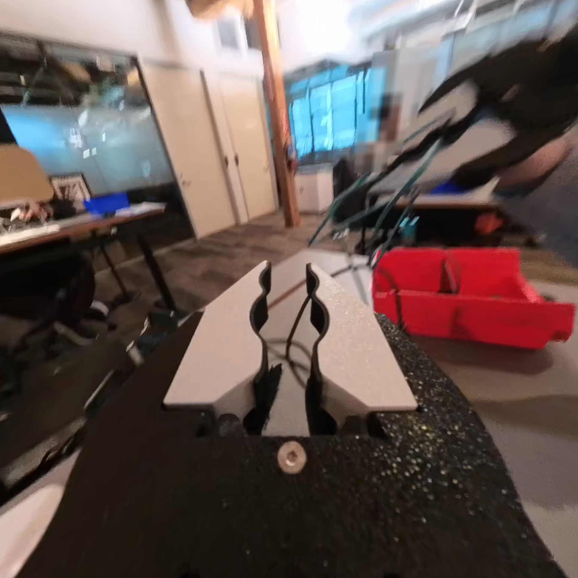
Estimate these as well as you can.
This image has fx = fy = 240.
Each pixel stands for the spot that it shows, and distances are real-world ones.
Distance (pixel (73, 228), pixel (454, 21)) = 23 ft
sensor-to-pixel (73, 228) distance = 4 ft
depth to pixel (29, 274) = 4 ft
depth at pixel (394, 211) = 6 ft
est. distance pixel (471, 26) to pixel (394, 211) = 18 ft
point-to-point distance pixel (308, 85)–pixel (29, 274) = 18 ft
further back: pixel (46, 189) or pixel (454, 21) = pixel (454, 21)
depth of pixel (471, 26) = 14 ft
